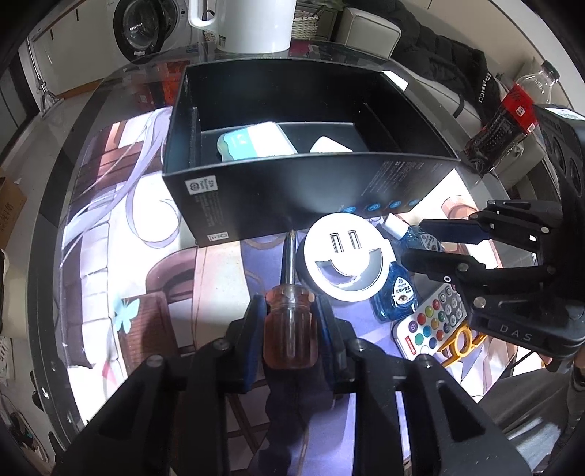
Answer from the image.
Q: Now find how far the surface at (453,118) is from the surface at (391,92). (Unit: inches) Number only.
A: 12.8
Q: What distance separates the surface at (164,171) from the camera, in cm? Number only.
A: 7.6
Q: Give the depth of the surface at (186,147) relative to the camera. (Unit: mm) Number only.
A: 119
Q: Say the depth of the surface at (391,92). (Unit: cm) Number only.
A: 15.3
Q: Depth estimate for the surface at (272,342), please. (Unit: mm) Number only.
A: 109
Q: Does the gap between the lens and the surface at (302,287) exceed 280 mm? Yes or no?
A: no
